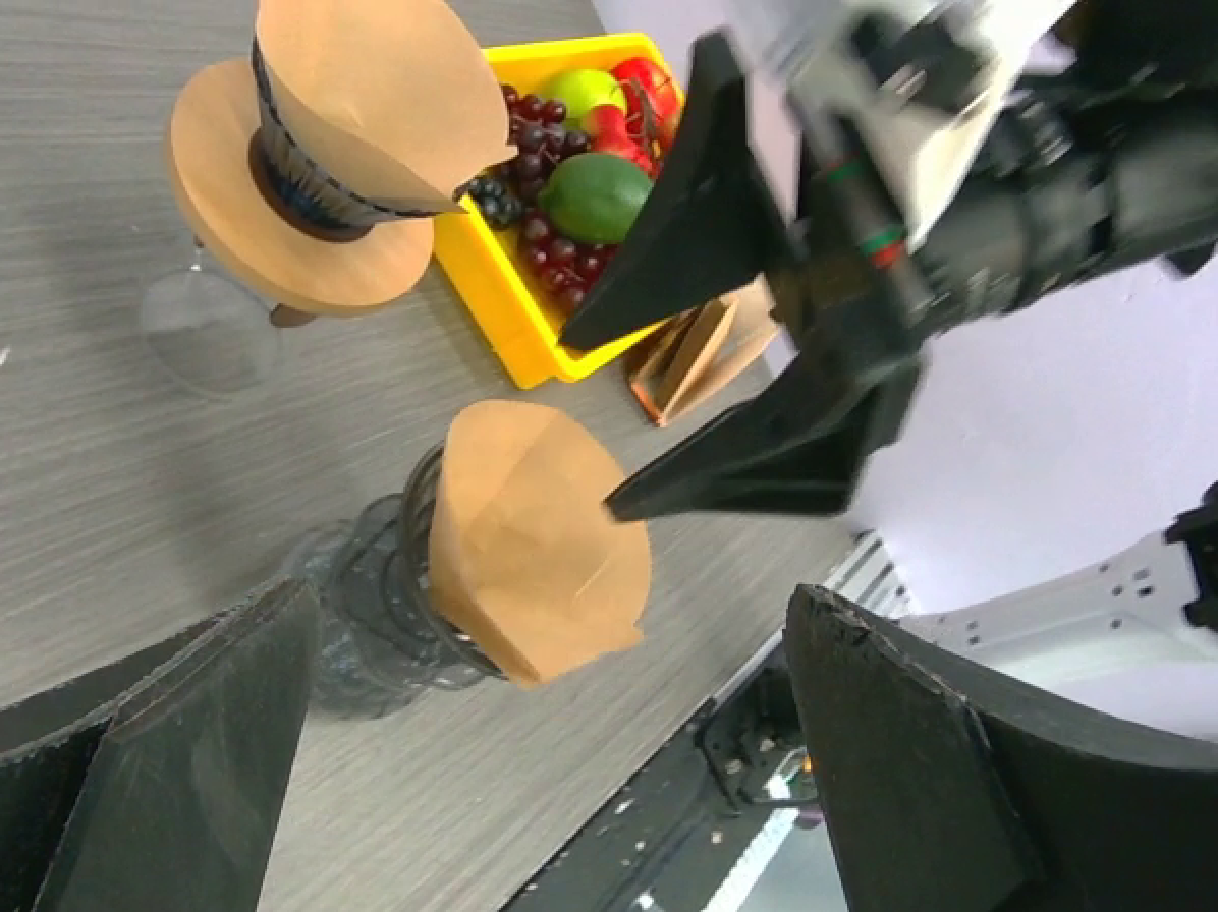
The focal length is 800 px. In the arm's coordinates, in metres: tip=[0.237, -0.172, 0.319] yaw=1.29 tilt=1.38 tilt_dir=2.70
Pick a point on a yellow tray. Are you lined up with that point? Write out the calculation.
Yellow tray: pixel (518, 316)
Spot straight below the gripper: (131, 755)
Error right in the image ≈ 0.172 m
Error up in the image ≈ 0.299 m
Image right, in the arm's axes = (cos(yaw), sin(yaw)) = (cos(1.29), sin(1.29)) = (0.277, 0.961)
Image up, in the arm's axes = (-sin(yaw), cos(yaw)) = (-0.961, 0.277)
Move = error right * image right + error up * image up = 0.172 * (0.277, 0.961) + 0.299 * (-0.961, 0.277) = (-0.240, 0.248) m
Target = tip + move = (0.237, -0.172) + (-0.240, 0.248) = (-0.003, 0.076) m
Distance to move = sqrt((-0.240)^2 + 0.248^2) = 0.345 m
Lined up (within 0.02 m)? 0.345 >= 0.02, so no
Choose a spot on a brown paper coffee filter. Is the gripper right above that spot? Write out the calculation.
Brown paper coffee filter: pixel (536, 571)
Spot straight below the gripper: (131, 755)
Error right in the image ≈ 0.081 m
Error up in the image ≈ 0.054 m
Image right, in the arm's axes = (cos(yaw), sin(yaw)) = (cos(1.29), sin(1.29)) = (0.277, 0.961)
Image up, in the arm's axes = (-sin(yaw), cos(yaw)) = (-0.961, 0.277)
Move = error right * image right + error up * image up = 0.081 * (0.277, 0.961) + 0.054 * (-0.961, 0.277) = (-0.029, 0.093) m
Target = tip + move = (0.237, -0.172) + (-0.029, 0.093) = (0.208, -0.079) m
Distance to move = sqrt((-0.029)^2 + 0.093^2) = 0.097 m
Lined up (within 0.02 m)? 0.097 >= 0.02, so no
